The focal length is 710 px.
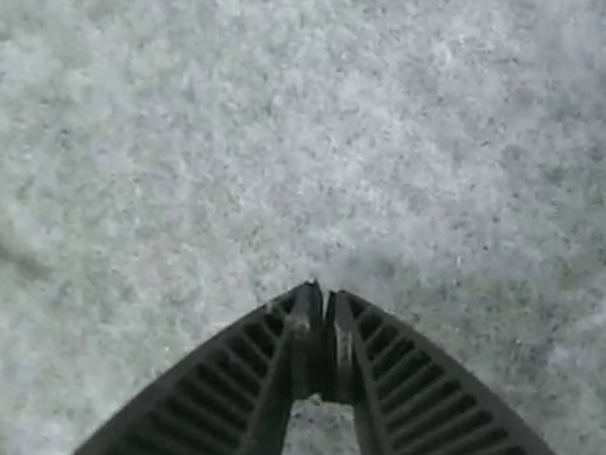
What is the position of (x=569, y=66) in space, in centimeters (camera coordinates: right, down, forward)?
(6.0, -3.6, 15.4)

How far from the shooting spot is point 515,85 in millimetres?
153

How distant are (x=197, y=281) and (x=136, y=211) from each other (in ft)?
0.06

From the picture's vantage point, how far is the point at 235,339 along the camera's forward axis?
0.11m

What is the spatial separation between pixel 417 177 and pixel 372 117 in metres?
0.02

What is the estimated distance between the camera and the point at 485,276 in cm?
14.6

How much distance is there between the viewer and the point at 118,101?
0.15 m

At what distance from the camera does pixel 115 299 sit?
0.14m

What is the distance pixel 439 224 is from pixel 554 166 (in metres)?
0.03

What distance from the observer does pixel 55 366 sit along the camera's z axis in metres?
0.14

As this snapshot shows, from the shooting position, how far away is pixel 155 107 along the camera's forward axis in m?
0.15

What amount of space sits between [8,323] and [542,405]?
0.10 meters

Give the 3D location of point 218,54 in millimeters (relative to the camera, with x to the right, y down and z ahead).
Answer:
(-18, -36, 149)

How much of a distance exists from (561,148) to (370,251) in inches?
1.91

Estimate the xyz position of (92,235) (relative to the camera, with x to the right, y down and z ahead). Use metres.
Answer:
(-0.040, 0.001, 0.142)

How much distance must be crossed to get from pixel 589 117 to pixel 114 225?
0.10 meters

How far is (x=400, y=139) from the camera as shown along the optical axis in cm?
14.9

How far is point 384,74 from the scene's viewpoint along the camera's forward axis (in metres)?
0.15
